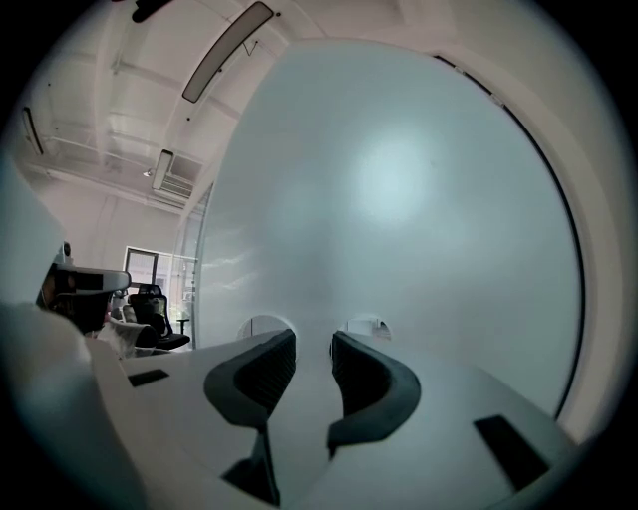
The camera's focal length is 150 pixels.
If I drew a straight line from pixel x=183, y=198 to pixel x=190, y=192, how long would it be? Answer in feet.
Approximately 0.8 feet
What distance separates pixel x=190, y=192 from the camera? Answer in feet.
Approximately 8.9 feet
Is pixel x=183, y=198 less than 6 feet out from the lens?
No
